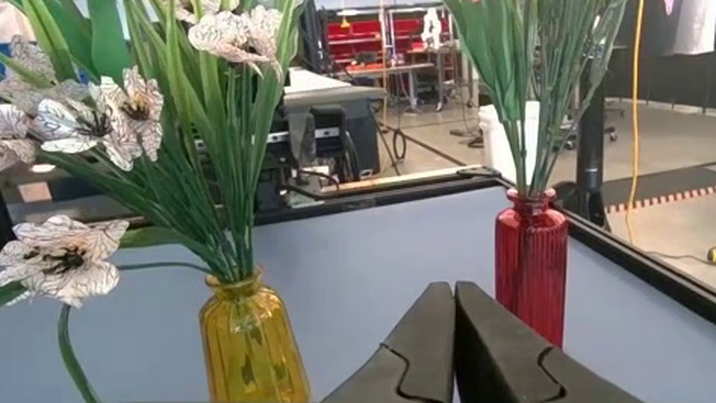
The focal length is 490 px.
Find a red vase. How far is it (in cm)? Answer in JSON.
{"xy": [530, 224], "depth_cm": 34.4}
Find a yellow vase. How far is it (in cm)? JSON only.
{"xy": [255, 364], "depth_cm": 31.4}
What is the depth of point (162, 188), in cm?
25.1
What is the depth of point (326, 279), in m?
0.540
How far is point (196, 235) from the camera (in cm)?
27.8
